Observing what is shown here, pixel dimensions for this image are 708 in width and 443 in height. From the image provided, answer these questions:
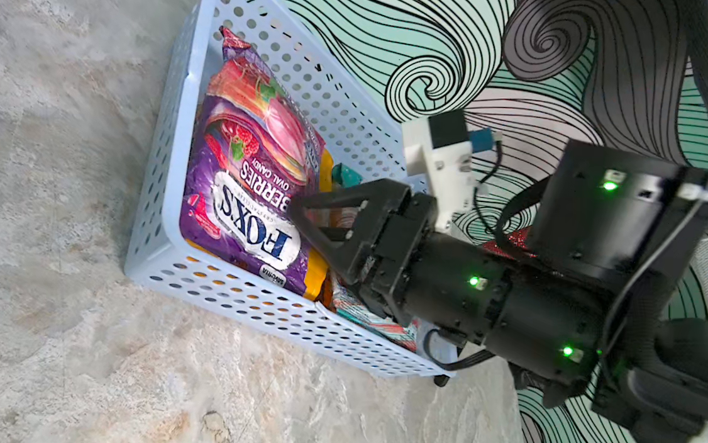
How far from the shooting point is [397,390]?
494 mm

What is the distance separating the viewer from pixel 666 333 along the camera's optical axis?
25.8cm

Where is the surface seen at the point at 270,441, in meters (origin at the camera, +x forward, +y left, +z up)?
(0.320, 0.068, -0.168)

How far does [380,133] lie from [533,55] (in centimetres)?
24.6

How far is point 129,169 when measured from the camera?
299 mm

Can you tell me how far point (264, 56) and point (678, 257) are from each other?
13.62 inches

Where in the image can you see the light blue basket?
(174, 109)

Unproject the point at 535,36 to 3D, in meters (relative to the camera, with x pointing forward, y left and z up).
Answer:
(0.600, -0.216, 0.208)

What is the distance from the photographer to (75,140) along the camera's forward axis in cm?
27.2

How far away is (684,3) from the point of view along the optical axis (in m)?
0.520

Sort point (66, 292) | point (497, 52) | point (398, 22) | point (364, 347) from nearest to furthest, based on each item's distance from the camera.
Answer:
point (66, 292) < point (364, 347) < point (398, 22) < point (497, 52)

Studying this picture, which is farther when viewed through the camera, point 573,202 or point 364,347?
point 364,347

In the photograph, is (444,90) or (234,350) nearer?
(234,350)

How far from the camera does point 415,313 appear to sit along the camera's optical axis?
0.298 m

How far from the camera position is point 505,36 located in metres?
0.598

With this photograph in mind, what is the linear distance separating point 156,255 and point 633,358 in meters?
0.263

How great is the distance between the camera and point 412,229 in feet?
0.955

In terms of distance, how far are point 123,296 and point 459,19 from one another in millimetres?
499
